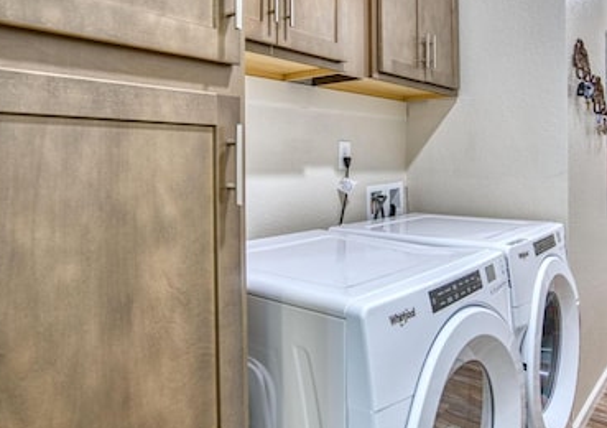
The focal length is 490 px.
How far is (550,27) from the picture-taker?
183 centimetres

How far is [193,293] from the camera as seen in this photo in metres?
0.79

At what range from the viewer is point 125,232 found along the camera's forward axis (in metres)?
0.71

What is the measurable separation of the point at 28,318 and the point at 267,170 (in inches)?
43.5

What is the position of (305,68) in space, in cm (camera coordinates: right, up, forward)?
(1, 46, 151)

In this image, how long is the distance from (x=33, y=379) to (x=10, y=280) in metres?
0.13

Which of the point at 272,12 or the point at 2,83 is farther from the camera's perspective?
the point at 272,12

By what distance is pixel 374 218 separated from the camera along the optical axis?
209 cm

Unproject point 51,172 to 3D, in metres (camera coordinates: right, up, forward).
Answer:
(-0.31, 0.05, 0.64)

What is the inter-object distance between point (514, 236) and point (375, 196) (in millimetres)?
725

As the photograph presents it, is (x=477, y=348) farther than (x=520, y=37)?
No

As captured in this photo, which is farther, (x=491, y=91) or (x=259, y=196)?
(x=491, y=91)

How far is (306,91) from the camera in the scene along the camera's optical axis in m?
1.81

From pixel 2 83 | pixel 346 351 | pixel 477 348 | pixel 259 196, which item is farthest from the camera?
pixel 259 196

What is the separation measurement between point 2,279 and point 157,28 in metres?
0.39

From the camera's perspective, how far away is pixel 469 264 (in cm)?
111

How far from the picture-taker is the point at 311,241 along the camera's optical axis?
5.05 feet

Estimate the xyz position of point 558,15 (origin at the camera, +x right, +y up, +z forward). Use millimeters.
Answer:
(1006, 781, 1807)

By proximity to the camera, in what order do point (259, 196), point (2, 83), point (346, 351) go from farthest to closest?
point (259, 196) → point (346, 351) → point (2, 83)

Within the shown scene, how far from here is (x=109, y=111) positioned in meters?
0.68

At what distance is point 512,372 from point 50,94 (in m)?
1.12

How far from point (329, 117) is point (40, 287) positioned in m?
1.42

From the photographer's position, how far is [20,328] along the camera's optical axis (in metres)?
0.63
